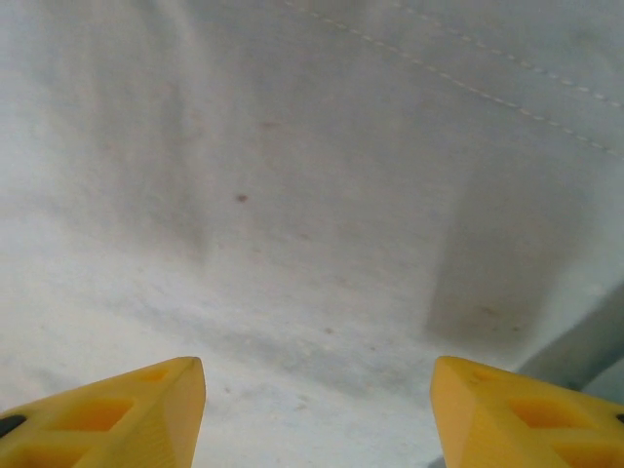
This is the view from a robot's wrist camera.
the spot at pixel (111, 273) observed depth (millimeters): 135
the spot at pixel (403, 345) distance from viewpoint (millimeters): 106
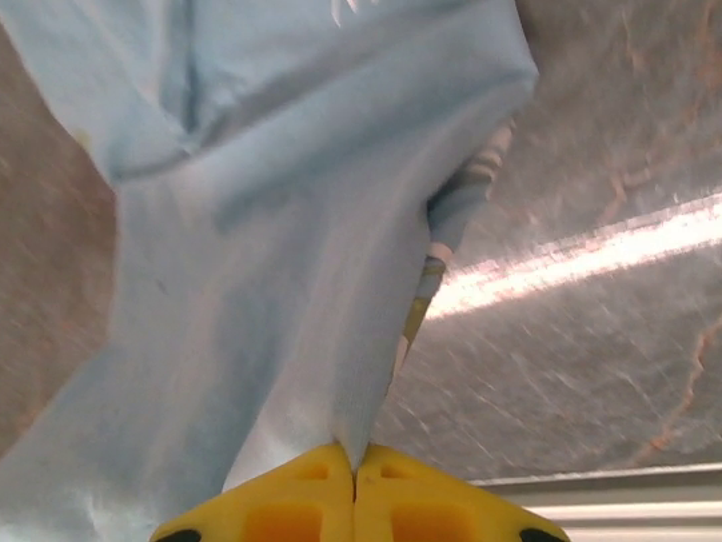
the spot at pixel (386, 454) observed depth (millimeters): 84
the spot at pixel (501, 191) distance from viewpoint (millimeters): 212
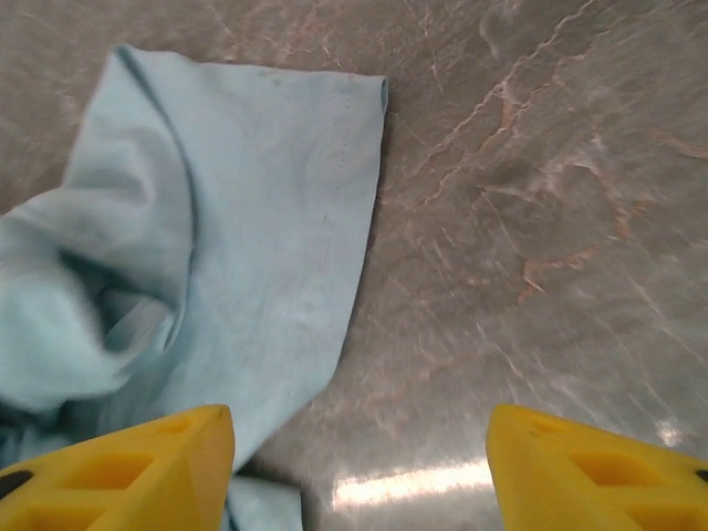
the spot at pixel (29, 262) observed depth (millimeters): 136
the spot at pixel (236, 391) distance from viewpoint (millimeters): 175
